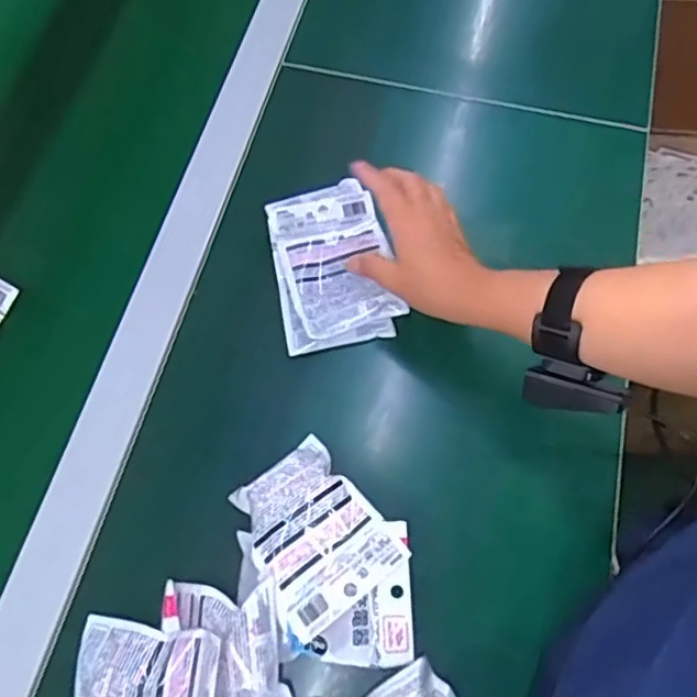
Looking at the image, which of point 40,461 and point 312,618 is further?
point 40,461

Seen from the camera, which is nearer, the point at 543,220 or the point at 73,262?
the point at 543,220

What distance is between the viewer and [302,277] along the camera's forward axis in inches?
23.35

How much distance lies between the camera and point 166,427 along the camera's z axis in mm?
657

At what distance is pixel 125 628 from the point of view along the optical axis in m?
0.484

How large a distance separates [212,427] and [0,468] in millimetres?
1108

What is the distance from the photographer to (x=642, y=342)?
399 millimetres

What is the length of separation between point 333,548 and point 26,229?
52.13 inches

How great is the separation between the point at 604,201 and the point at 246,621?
581mm

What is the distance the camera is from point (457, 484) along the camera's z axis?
585mm

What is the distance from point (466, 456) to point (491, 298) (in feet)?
0.565

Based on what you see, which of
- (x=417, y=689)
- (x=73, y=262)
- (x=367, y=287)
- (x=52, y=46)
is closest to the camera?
(x=417, y=689)

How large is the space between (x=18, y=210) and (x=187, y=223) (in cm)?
82.9

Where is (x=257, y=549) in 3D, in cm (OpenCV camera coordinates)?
(-6.7, 14.9, 49.1)

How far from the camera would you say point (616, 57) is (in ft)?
3.205

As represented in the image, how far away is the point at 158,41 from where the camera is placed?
54.91 inches

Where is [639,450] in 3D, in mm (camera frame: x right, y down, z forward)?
(254, 88, 565)

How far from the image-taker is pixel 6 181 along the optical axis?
1438 millimetres

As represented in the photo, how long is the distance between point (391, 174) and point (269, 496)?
0.923ft

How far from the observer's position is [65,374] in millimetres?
1659

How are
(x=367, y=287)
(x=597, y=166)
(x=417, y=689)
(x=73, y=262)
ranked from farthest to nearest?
(x=73, y=262) → (x=597, y=166) → (x=367, y=287) → (x=417, y=689)

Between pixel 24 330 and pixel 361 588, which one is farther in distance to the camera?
pixel 24 330

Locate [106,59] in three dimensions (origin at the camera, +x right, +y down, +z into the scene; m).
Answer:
(-0.529, -0.631, 1.395)
